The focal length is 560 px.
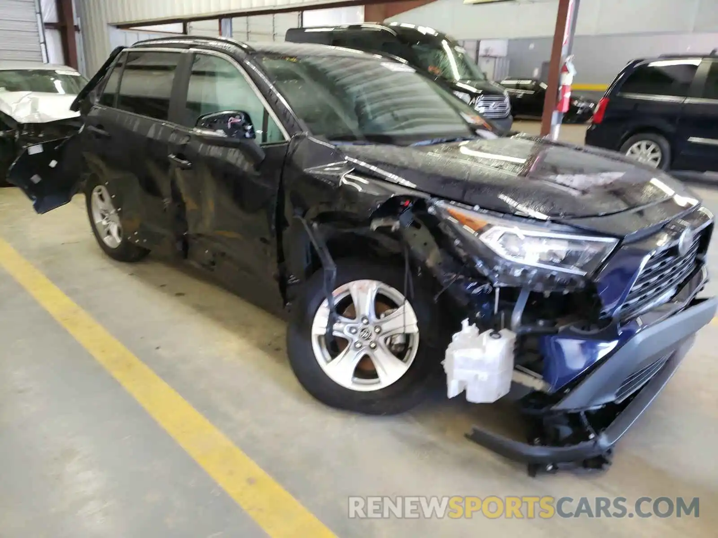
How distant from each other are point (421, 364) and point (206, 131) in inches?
59.8

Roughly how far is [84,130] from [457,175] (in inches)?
130

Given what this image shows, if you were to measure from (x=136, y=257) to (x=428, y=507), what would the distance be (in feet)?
10.7

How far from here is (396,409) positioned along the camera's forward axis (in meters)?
2.47

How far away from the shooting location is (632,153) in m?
7.73

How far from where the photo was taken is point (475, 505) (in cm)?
209

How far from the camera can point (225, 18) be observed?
9969 millimetres

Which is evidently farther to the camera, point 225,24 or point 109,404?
point 225,24

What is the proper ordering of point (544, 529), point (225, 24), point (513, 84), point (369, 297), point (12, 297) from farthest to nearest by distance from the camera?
point (513, 84) → point (225, 24) → point (12, 297) → point (369, 297) → point (544, 529)

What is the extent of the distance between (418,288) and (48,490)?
1610 mm

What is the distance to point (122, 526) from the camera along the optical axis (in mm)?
1954

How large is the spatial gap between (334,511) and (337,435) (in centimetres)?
43

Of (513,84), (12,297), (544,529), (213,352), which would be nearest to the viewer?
(544,529)

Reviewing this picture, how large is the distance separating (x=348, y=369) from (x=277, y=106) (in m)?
1.31

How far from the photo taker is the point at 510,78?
16625 mm

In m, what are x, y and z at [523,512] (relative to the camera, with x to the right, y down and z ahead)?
(0.61, 0.90, 2.06)

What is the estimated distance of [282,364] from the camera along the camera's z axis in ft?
9.89

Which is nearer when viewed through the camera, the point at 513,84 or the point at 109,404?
the point at 109,404

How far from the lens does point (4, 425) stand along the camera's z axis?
8.10ft

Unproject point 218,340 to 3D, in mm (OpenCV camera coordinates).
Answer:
(-822, 418, 3262)

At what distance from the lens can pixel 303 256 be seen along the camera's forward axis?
2582 mm

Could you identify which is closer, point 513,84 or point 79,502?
point 79,502

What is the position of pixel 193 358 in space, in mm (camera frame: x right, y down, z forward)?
(-906, 493, 3057)
